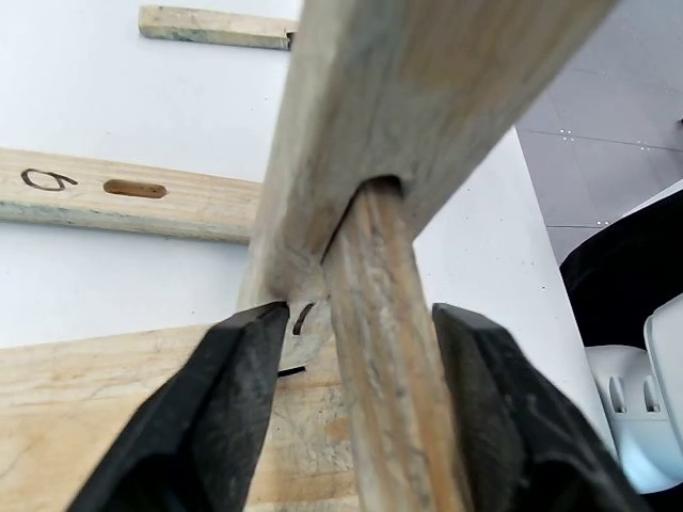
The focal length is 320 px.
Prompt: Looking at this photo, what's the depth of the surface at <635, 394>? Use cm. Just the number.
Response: 20.8

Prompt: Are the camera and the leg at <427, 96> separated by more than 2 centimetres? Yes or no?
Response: yes

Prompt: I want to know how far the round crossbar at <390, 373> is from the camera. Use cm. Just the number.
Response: 5.9

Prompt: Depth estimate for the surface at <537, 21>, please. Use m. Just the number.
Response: 0.052

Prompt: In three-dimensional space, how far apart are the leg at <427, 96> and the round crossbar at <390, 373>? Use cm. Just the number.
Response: 5.0

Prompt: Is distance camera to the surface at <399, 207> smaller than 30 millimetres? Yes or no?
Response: no

